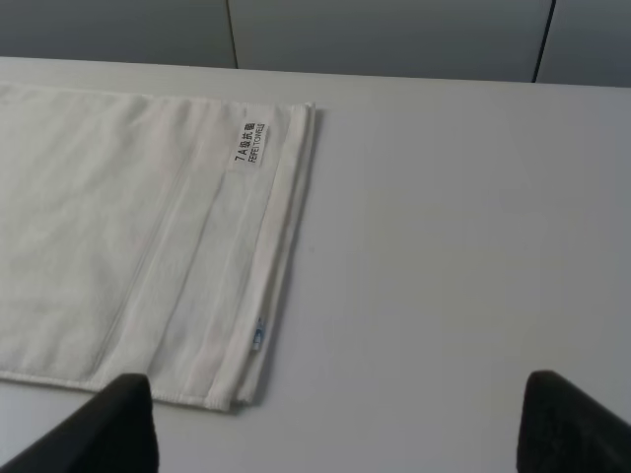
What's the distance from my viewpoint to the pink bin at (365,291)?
There isn't a pink bin in this view.

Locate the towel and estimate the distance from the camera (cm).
(128,236), 49.4 cm

